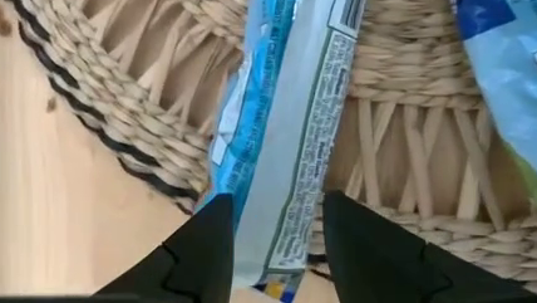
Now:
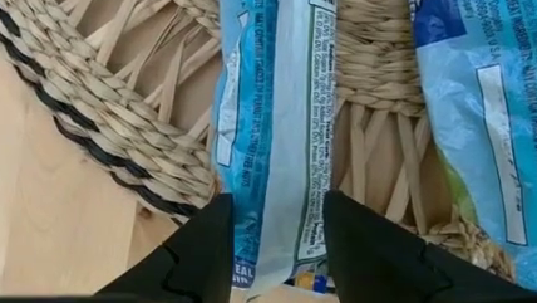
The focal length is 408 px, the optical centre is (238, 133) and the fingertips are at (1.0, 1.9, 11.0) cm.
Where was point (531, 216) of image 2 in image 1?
out of view
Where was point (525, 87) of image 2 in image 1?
out of view
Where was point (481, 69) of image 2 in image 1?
out of view
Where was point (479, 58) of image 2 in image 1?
[535, 42]
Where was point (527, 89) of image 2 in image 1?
out of view
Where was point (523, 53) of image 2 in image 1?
out of view
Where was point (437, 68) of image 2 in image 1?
[489, 58]
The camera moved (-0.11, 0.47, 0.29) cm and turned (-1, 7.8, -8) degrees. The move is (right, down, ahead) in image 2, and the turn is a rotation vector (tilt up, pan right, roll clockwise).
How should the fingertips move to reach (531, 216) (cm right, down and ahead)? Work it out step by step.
In image 1: out of view, so can't triangulate
Depth by eye ≈ 9.7 cm
Right of the camera = (x - centre x) * depth / focal length = (531 - 238) * 9.7 / 408 = 7.0 cm
Down from the camera = (y - centre y) * depth / focal length = (216 - 133) * 9.7 / 408 = 2.0 cm
From the fingertips = (right, down, depth) - fingertips = (7.0, 2.0, 9.7) - (1.0, 1.9, 11.0) = (6.0, 0.1, -1.3) cm
Between the fingers? no
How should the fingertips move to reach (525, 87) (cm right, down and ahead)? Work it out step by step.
In image 1: out of view, so can't triangulate
Depth by eye ≈ 9.6 cm
Right of the camera = (x - centre x) * depth / focal length = (525 - 238) * 9.6 / 408 = 6.8 cm
Down from the camera = (y - centre y) * depth / focal length = (87 - 133) * 9.6 / 408 = -1.1 cm
From the fingertips = (right, down, depth) - fingertips = (6.8, -1.1, 9.6) - (1.0, 1.9, 11.0) = (5.8, -3.0, -1.4) cm
Between the fingers? no
